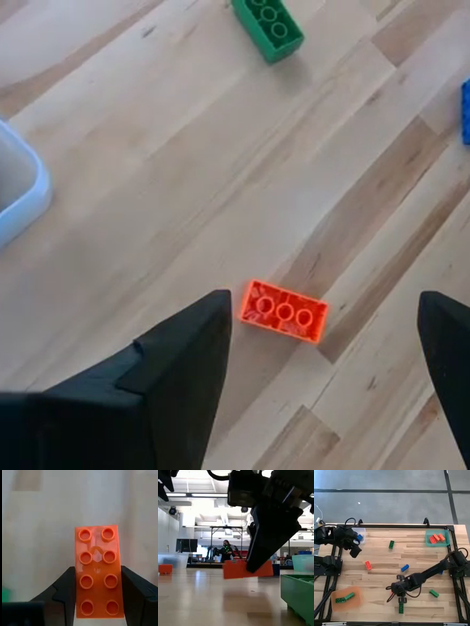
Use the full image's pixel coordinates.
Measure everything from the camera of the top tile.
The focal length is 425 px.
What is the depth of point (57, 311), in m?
0.299
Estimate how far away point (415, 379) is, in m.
0.367
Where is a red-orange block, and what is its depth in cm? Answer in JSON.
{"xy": [282, 311], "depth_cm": 32.3}
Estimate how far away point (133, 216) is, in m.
0.322
